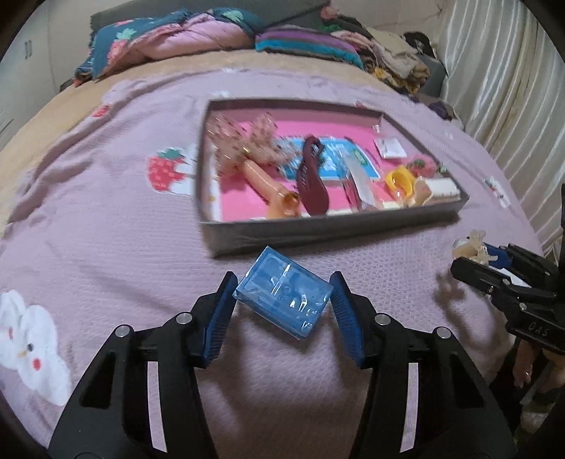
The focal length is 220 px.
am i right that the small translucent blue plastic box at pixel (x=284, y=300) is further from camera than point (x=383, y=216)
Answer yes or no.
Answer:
No
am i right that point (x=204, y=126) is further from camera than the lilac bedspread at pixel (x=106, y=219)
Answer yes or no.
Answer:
Yes
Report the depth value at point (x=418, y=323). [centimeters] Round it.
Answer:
14 centimeters
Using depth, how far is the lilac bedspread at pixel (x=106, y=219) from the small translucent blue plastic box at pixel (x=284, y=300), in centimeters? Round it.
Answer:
18 centimeters
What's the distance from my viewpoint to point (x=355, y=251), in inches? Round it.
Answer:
7 inches
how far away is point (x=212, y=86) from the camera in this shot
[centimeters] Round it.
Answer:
37 centimeters
